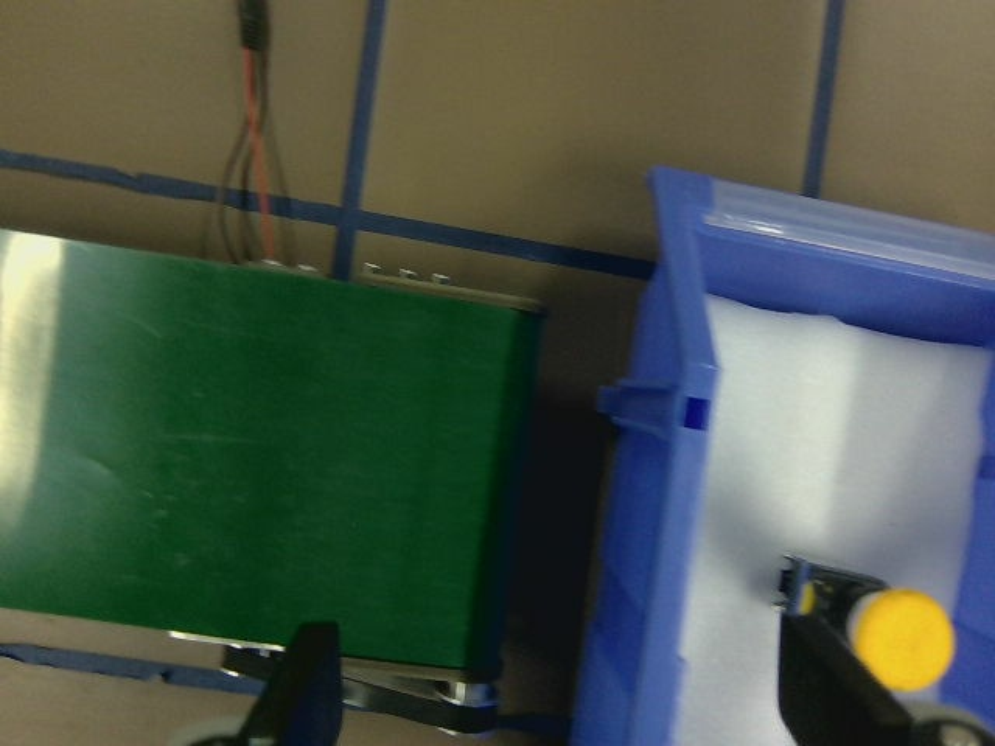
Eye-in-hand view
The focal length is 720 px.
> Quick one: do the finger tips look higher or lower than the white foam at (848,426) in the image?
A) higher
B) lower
B
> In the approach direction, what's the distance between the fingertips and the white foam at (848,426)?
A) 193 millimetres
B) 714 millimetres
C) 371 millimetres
A
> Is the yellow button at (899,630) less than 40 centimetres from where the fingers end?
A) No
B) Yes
B
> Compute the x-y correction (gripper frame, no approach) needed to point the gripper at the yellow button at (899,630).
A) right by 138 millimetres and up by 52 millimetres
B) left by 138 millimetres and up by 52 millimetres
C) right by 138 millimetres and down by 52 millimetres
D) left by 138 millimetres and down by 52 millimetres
C
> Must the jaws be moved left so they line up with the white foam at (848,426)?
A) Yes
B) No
B
